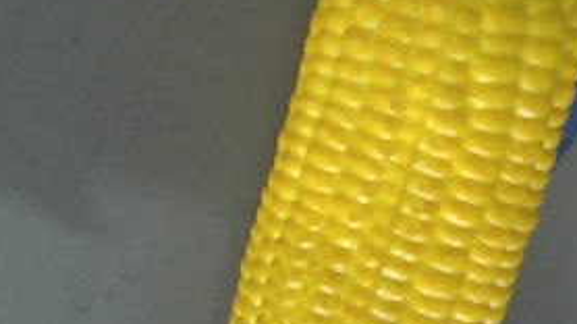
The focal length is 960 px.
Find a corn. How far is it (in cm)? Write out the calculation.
Position in the image: (445, 48)
Edges: (262, 200), (515, 273)
Apparent size = sqrt((515 - 262)^2 + (273 - 200)^2) = 263 px
Real size: about 4.8 cm
Depth = focal length * real size / apparent size = 960 * 4.8 / 263 = 17.5 cm
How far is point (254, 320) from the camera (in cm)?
18.0
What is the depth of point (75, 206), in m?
0.200
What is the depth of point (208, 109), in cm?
20.2
